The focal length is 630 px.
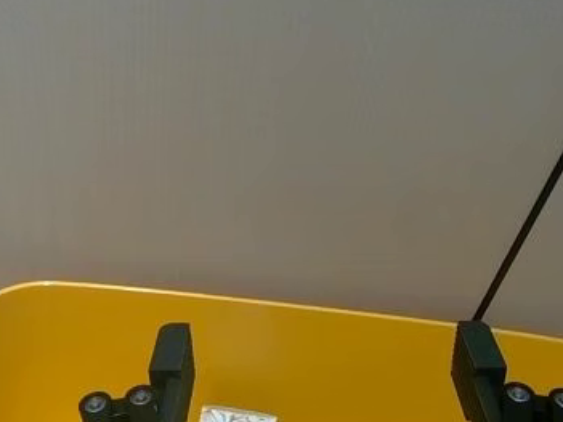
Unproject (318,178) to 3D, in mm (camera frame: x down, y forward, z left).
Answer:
(-12, 240, -14)

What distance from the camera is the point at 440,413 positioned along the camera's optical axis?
0.304m

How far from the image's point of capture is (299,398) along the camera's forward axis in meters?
0.303

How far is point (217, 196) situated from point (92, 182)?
0.048 meters

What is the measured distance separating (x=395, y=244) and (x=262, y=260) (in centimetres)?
5.7

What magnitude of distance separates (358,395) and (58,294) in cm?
14.6

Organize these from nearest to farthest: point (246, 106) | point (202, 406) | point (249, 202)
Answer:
point (246, 106)
point (249, 202)
point (202, 406)

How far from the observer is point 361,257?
268mm

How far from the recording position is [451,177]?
238 mm

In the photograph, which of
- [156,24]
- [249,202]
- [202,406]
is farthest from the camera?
[202,406]

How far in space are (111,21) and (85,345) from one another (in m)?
0.149

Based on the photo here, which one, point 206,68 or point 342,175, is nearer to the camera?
point 206,68

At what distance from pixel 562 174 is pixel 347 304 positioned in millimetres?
108

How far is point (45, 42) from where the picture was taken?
20.4cm

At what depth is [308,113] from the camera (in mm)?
221

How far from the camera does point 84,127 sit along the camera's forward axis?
0.227m

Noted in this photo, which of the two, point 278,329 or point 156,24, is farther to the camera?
point 278,329

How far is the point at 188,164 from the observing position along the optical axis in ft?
0.779

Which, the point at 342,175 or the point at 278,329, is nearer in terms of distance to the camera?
the point at 342,175

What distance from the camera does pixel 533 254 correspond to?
261 millimetres

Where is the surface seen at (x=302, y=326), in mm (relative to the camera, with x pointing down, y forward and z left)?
(51, 278, -9)

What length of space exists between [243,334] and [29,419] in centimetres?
11.0

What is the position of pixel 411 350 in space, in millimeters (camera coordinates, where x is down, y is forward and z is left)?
(63, 285, -59)
